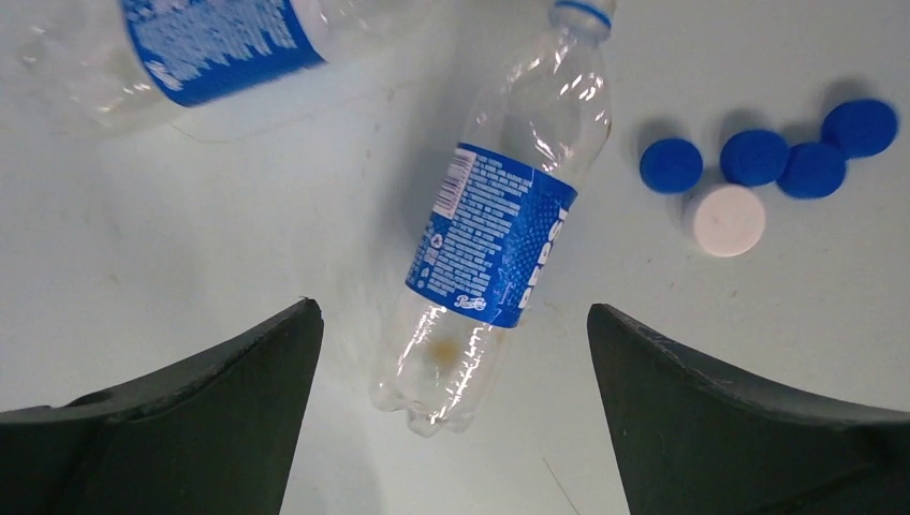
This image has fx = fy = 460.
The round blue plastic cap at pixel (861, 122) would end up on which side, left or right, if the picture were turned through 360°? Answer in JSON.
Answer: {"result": "right"}
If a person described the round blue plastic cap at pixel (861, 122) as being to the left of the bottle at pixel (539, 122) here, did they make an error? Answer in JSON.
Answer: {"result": "yes"}
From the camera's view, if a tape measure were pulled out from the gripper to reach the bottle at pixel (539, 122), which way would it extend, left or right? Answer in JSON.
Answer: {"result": "right"}
